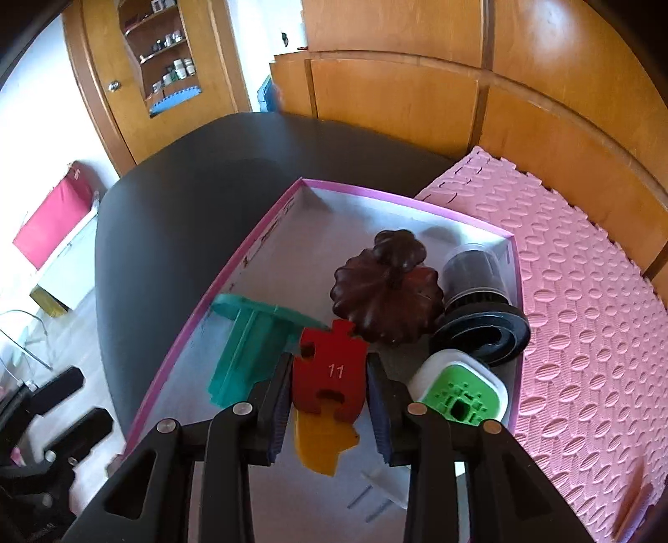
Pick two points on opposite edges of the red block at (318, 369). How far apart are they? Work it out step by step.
Real size ≈ 3.2 cm
Edges: (293, 368), (365, 372)
Size in pixels = sqrt((365 - 293)^2 + (372 - 368)^2) = 72 px
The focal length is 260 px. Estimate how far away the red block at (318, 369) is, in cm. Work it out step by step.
Distance = focal length * real size / size in pixels = 260 * 3.2 / 72 = 11.6 cm
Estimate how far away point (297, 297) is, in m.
0.17
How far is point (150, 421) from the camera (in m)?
0.11
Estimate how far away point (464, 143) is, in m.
0.33
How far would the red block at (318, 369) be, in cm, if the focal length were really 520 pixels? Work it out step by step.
Distance = focal length * real size / size in pixels = 520 * 3.2 / 72 = 23.1 cm
